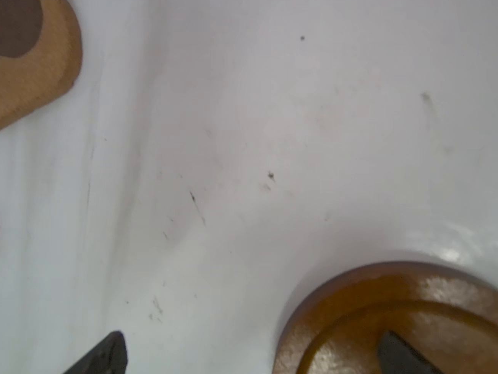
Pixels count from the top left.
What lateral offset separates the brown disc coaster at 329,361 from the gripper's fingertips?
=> right: 3 centimeters
